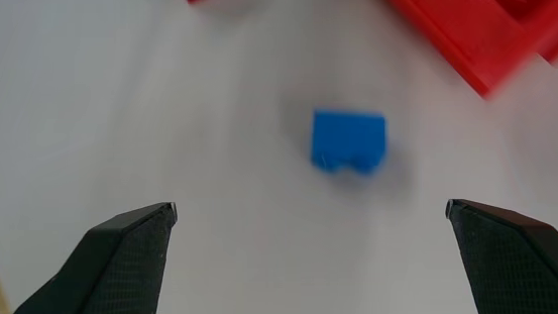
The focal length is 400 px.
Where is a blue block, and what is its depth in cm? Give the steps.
Position in the image: (350, 139)
Opposite edges: (312, 139), (386, 145)
Size in pixels = √((386 - 312)² + (145 - 139)²) = 74 px
True size ≈ 3.1 cm
Distance from the camera = focal length · true size / size in pixels = 400 · 3.1 / 74 = 16.8 cm
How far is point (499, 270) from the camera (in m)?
0.08
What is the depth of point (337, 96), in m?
0.20
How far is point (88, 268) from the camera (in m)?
0.07
